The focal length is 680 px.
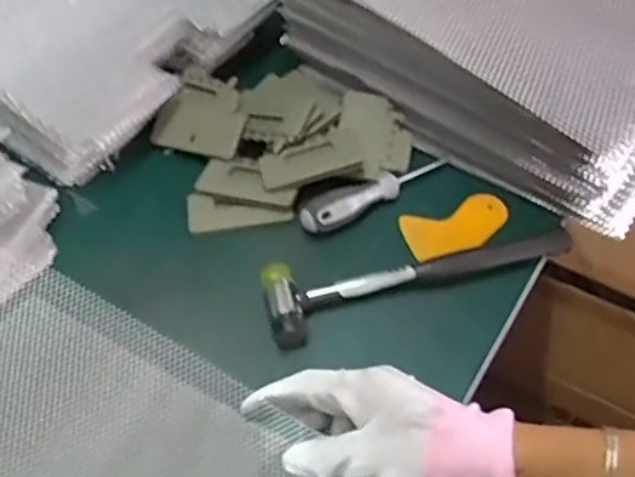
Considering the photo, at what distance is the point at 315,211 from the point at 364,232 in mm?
57

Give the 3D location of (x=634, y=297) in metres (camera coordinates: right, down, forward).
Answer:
(0.344, 0.064, 0.708)

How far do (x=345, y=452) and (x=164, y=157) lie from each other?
36.3 cm

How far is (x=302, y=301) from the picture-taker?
515mm

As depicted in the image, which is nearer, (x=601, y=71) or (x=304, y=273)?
(x=304, y=273)

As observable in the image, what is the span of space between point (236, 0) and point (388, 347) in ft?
1.14

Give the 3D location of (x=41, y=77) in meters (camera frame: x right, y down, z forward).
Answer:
(-0.225, -0.132, 0.604)

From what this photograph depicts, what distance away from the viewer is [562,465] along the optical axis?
1.224ft

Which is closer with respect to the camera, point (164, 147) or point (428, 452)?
point (428, 452)

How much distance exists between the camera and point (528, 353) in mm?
672

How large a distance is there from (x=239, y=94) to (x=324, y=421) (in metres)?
0.35

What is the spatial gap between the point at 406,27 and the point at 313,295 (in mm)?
223

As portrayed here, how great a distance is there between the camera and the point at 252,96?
637mm

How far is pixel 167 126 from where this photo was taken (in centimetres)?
64.3

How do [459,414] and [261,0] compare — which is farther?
[261,0]

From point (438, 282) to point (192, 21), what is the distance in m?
0.32

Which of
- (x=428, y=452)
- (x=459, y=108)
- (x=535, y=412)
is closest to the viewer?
(x=428, y=452)

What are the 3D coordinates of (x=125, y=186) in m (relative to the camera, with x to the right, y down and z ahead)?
(-0.165, -0.044, 0.620)

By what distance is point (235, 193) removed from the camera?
0.58m

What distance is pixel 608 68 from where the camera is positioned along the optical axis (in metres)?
0.71

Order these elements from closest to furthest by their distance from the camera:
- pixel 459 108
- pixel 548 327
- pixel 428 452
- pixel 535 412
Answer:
1. pixel 428 452
2. pixel 459 108
3. pixel 548 327
4. pixel 535 412

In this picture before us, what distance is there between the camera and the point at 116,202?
1.996 ft

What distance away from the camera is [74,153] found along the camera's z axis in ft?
1.91
